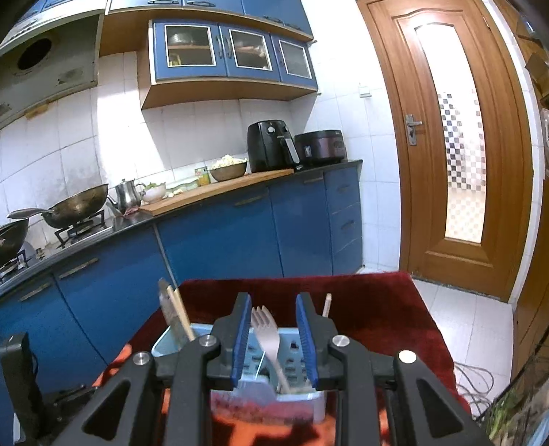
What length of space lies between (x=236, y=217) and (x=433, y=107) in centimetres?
119.1

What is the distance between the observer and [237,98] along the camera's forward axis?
1.27 metres

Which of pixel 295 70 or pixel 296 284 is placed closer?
pixel 296 284

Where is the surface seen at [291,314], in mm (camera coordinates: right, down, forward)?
(31, 167, 388)

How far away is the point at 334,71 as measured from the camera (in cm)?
122.4

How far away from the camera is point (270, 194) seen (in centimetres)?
91.5

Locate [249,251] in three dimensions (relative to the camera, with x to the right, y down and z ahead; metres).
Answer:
(-0.100, 0.112, 0.872)

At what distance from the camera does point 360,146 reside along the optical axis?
1.32m

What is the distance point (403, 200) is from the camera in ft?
3.98

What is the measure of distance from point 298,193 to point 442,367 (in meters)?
0.90

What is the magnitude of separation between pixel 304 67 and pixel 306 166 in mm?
765

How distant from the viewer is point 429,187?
1.06 m

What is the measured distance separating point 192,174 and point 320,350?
1.25 meters

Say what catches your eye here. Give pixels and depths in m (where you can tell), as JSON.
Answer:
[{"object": "white stick", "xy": [327, 304]}, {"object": "light blue utensil caddy", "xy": [169, 345], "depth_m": 0.226}, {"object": "chopsticks", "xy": [178, 310], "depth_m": 0.239}, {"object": "fork", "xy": [266, 330], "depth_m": 0.212}]

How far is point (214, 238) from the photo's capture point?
0.77 metres

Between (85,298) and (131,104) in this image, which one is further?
(131,104)

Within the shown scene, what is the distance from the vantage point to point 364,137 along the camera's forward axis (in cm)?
127.1

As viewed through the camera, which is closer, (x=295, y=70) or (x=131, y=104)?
(x=131, y=104)
